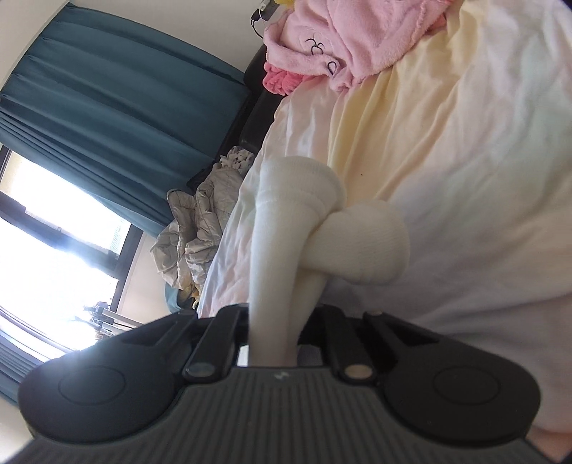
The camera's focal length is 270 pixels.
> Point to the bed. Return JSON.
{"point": [446, 142]}
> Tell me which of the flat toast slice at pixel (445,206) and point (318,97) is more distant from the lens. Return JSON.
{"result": null}
